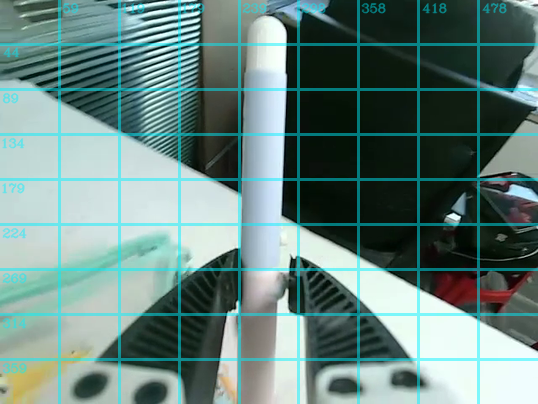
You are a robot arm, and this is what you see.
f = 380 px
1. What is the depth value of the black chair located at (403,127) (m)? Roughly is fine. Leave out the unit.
0.78
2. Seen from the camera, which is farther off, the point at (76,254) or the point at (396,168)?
point at (396,168)
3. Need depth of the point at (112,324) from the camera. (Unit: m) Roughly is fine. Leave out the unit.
0.42
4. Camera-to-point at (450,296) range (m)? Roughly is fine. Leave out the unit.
1.59
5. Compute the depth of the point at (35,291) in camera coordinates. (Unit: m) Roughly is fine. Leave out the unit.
0.43
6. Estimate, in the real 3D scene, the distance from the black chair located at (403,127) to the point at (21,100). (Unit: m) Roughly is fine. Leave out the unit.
0.71
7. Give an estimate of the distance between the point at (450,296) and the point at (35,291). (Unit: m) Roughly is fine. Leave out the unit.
1.56
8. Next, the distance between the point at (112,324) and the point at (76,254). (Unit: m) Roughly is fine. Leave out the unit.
0.11
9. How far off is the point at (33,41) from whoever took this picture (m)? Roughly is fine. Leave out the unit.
0.72
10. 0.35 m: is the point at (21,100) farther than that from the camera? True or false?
True
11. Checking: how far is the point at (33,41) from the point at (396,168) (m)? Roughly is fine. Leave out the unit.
0.77
